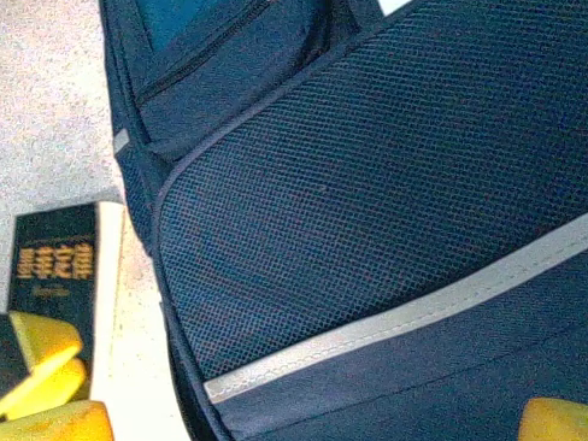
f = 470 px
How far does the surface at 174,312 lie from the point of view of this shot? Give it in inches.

8.3 in

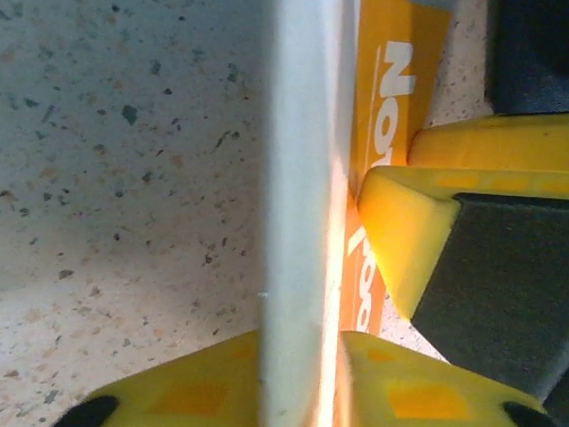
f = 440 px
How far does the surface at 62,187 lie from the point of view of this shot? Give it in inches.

3.8 in

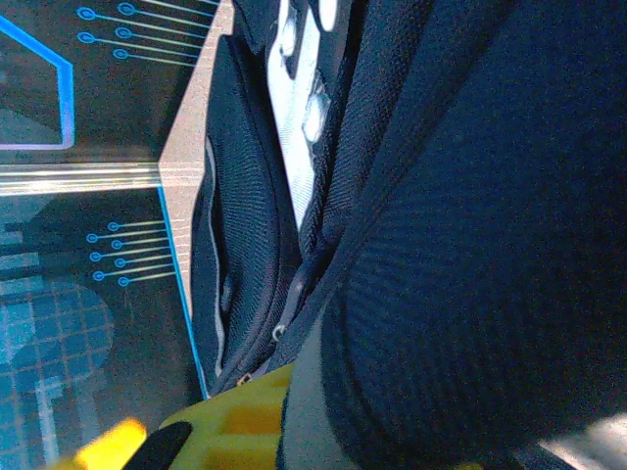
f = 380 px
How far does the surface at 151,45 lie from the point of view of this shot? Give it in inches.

19.1 in

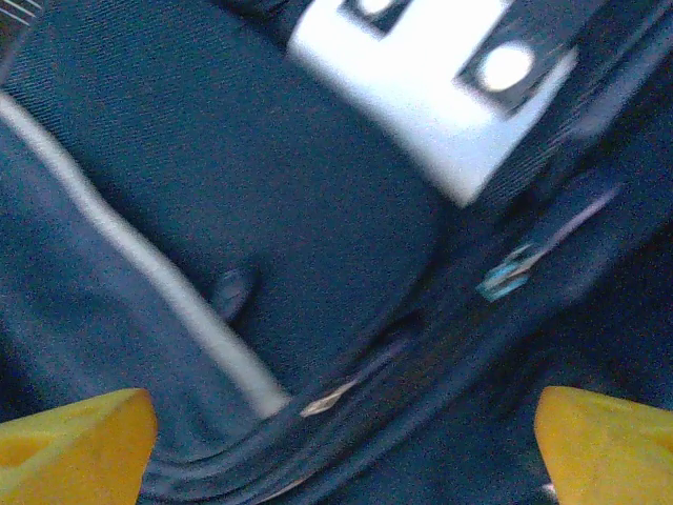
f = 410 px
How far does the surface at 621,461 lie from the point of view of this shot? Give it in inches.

2.6 in

